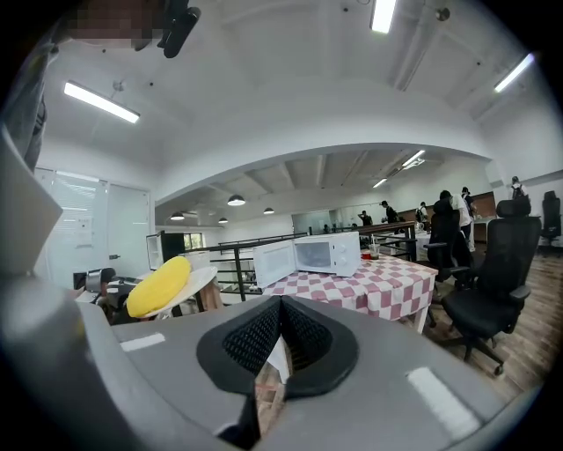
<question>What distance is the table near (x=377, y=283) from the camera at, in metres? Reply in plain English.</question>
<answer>Seen from the camera, the table near (x=377, y=283) lies at a depth of 0.56 meters.</answer>
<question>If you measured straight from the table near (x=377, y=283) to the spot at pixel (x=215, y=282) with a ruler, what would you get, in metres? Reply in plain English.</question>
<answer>distance from the table near (x=377, y=283) to the spot at pixel (x=215, y=282) is roughly 1.85 meters</answer>
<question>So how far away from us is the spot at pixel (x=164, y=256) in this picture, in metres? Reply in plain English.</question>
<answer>In camera coordinates, the spot at pixel (x=164, y=256) has a depth of 0.97 meters.</answer>
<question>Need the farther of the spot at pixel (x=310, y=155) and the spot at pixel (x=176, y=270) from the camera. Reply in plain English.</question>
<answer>Between the spot at pixel (x=310, y=155) and the spot at pixel (x=176, y=270), the object deeper in the scene is the spot at pixel (x=310, y=155).</answer>
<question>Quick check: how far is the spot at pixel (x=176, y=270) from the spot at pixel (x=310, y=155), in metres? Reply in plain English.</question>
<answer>Going straight from the spot at pixel (x=176, y=270) to the spot at pixel (x=310, y=155) covers 2.04 meters.</answer>
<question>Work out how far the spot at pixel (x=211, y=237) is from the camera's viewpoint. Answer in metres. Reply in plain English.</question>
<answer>The spot at pixel (x=211, y=237) lies at roughly 5.98 meters from the camera.</answer>
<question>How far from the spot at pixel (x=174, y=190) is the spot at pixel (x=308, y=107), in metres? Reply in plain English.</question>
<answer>The direct distance between the spot at pixel (x=308, y=107) and the spot at pixel (x=174, y=190) works out to 2.85 meters.</answer>
